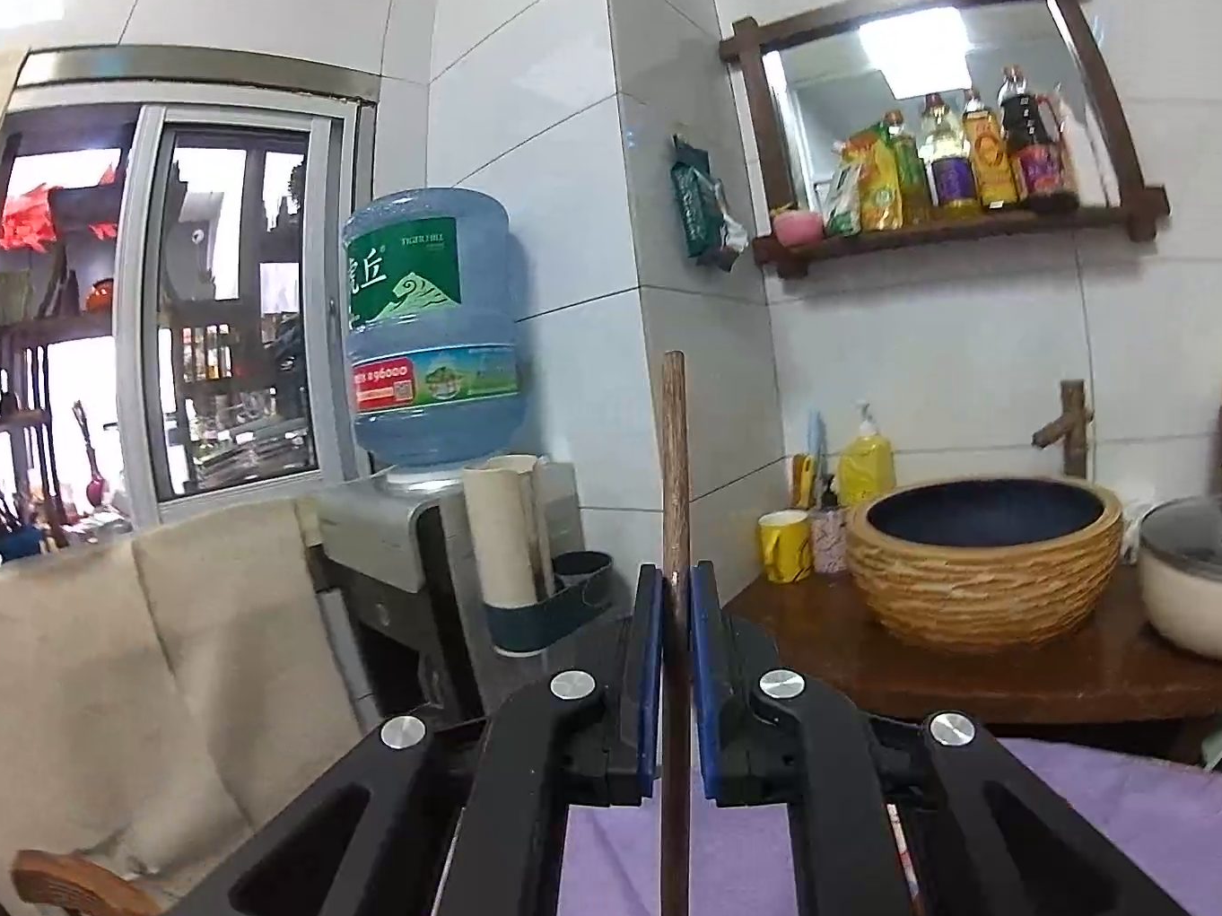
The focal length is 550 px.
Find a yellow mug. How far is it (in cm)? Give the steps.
Position in the image: (785, 547)
Opposite edges: (758, 547), (813, 546)
Span in the image = sqrt((813 - 758)**2 + (547 - 546)**2) = 55 px
Actual span ~ 9.2 cm
Distance = focal length * actual span / span in the image = 550 * 9.2 / 55 = 92.0 cm
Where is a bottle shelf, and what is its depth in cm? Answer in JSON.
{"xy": [949, 229], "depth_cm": 76.0}
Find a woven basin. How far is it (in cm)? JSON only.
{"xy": [985, 561], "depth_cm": 48.4}
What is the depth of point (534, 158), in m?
0.770
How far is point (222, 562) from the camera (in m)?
0.610
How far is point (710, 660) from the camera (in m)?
0.089
